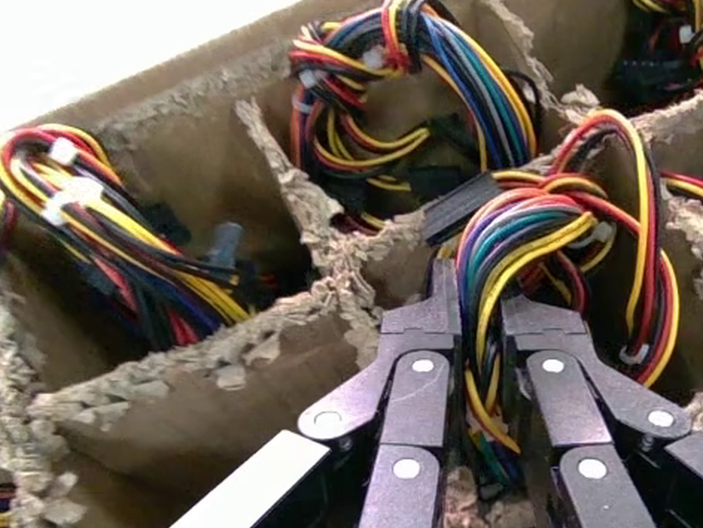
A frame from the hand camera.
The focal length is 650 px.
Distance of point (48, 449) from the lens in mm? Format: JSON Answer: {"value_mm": 175}
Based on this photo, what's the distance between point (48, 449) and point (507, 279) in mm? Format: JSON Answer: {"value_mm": 125}
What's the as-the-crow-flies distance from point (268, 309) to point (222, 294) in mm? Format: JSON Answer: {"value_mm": 19}
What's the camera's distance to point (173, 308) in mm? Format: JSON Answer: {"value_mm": 176}
